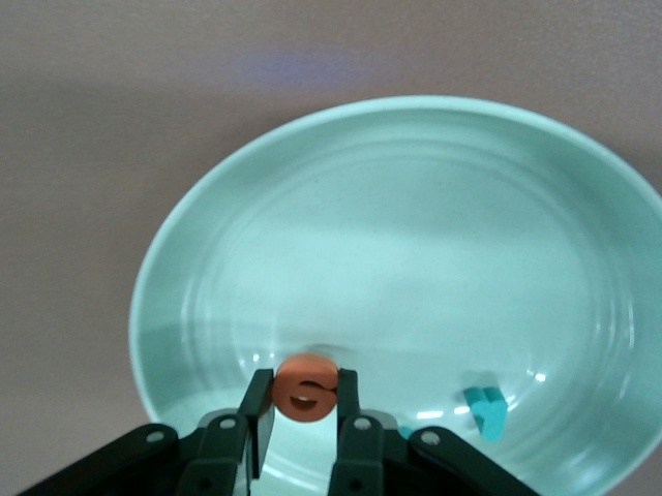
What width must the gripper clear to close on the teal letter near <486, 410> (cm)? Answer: 1.5 centimeters
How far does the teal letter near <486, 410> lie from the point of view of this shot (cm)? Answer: 16.8 centimeters
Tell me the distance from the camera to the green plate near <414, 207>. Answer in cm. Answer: 14.0 centimeters
